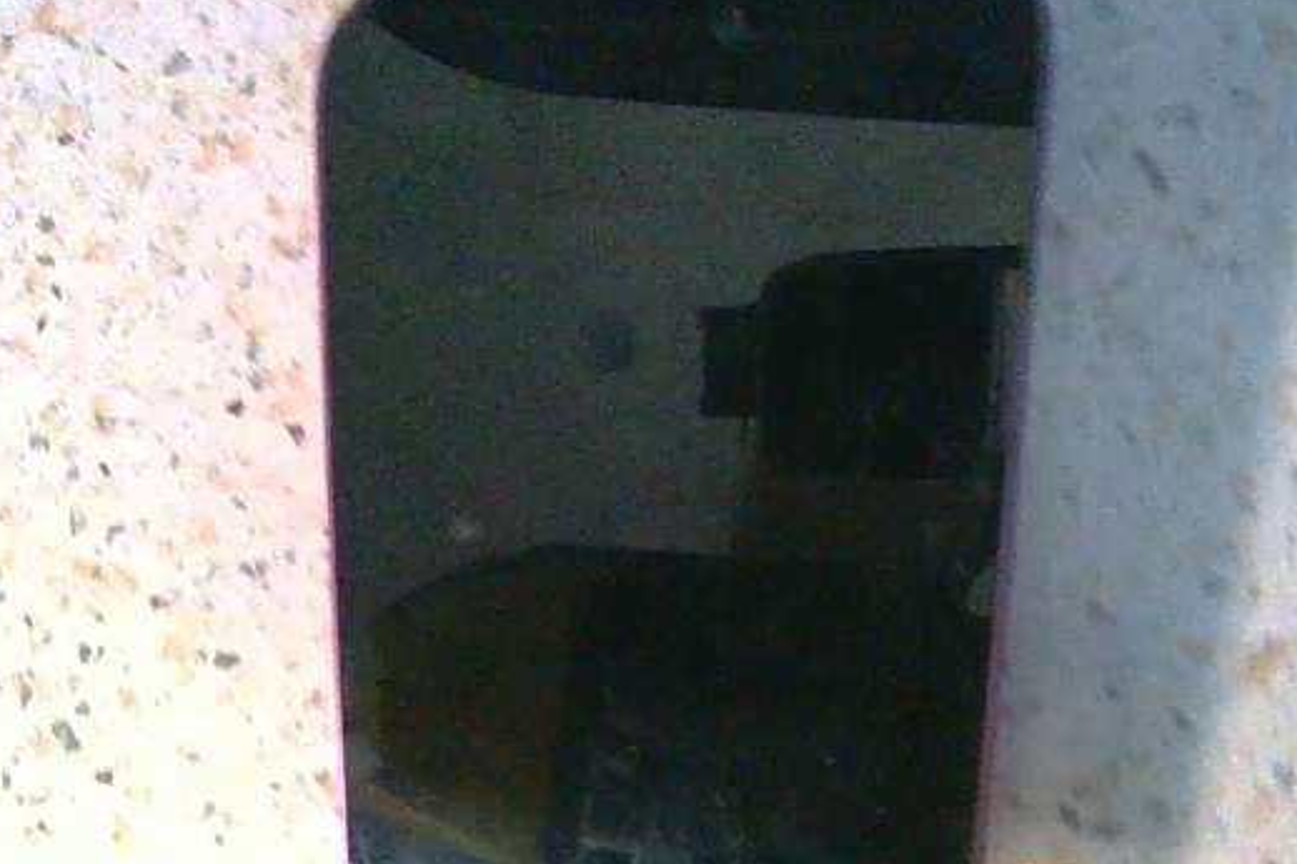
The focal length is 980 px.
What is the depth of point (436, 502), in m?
0.12
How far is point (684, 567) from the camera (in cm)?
10.8
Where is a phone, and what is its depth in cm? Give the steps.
Pixel: (677, 447)
Edge pixels: (331, 545), (1000, 545)
Apparent size = 1000 - 331 = 669 px
Actual size ≈ 7.5 cm
Distance = focal length · actual size / apparent size = 980 · 7.5 / 669 = 11.0 cm
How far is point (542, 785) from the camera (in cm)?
11.7
